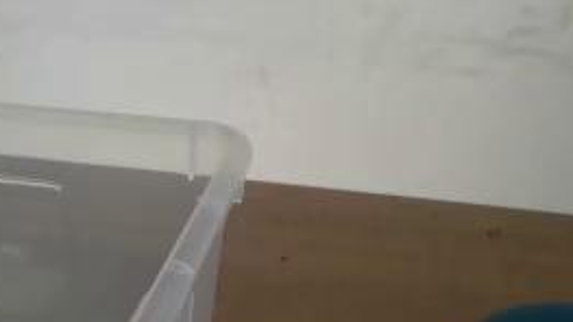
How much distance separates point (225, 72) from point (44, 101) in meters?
0.167

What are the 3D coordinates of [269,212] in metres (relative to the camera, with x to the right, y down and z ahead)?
(-0.015, 0.042, 0.576)

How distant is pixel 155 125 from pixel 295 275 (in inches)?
7.04

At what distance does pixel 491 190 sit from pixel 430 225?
3.03 inches

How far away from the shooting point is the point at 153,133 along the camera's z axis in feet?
1.159

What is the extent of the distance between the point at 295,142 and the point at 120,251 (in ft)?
0.880

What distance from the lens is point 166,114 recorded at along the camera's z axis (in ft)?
2.037

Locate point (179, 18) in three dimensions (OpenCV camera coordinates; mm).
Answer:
(-89, -116, 592)

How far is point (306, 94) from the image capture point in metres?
0.603

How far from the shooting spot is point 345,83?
23.53 inches

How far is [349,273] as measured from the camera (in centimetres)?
49.5

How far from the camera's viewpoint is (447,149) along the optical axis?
60.7cm

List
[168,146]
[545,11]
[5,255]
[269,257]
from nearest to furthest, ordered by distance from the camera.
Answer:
[168,146] < [5,255] < [269,257] < [545,11]

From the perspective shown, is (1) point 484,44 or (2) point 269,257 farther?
(1) point 484,44

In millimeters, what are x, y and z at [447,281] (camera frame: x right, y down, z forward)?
(110, 84, 493)

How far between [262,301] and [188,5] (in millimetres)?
264

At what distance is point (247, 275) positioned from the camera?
18.90 inches

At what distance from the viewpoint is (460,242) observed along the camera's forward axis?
0.552m

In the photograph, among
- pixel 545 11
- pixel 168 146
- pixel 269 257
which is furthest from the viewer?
pixel 545 11

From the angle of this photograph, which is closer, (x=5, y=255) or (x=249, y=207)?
(x=5, y=255)

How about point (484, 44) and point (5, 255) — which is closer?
point (5, 255)

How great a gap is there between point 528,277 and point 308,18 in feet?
0.851

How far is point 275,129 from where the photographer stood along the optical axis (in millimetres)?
616
